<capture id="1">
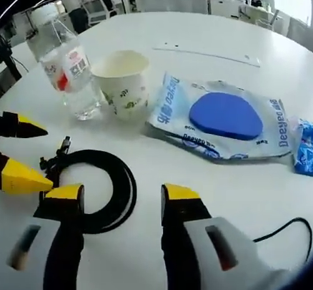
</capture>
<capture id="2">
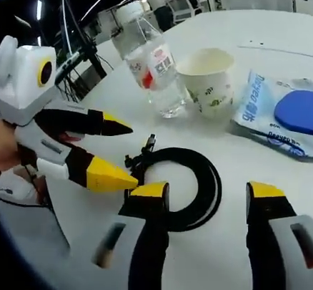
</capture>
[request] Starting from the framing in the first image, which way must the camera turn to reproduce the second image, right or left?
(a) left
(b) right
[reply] (a) left
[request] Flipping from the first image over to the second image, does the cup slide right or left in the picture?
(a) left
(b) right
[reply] (b) right
